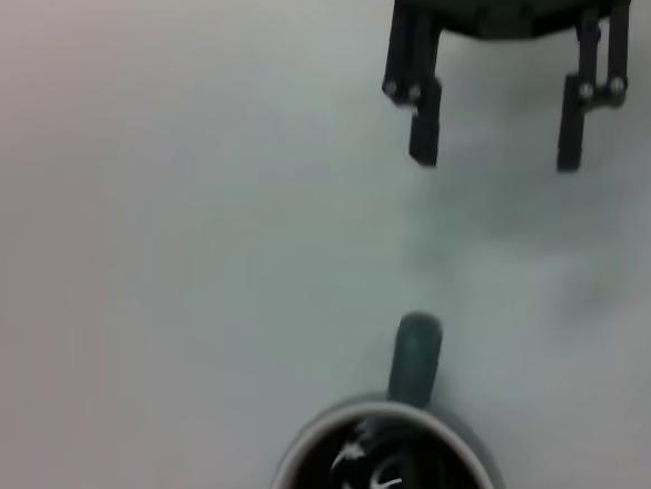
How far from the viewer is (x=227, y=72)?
37.6 centimetres

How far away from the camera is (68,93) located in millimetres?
387

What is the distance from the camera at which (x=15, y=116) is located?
1.276 ft

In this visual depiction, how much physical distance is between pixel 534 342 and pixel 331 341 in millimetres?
95

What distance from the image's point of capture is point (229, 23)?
15.08 inches

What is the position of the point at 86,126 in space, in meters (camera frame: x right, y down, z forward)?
(-0.134, -0.066, 0.380)

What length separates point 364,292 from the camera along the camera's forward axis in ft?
1.10

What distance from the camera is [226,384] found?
0.33 meters

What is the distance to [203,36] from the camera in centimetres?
38.4

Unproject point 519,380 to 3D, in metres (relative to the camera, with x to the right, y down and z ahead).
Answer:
(0.089, 0.062, 0.314)

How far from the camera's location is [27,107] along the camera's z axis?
15.32 inches

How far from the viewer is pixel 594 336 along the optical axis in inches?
12.35

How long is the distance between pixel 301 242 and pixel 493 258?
9.6cm

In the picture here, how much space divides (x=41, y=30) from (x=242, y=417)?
25.5 cm

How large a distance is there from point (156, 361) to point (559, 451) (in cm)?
19.5

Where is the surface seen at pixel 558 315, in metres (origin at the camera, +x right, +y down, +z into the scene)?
(0.108, 0.033, 0.318)

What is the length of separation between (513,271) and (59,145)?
25.4cm

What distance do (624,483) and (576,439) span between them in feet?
0.09
